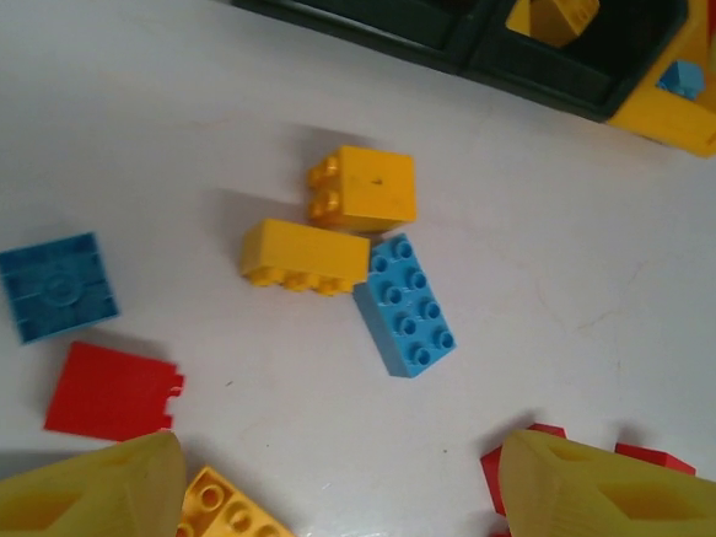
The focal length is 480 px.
The small blue brick at 397,302 sits 0.134 meters from the gripper's fingertips.
The gap from the gripper tips to the small blue lego at 58,293 is around 0.125 meters.
Lining up the fingers on the yellow lego at 361,186 means moving them 0.010 meters right and 0.016 meters up.
The approach depth from the fingertips to the yellow lego at 361,186 is about 0.140 meters.
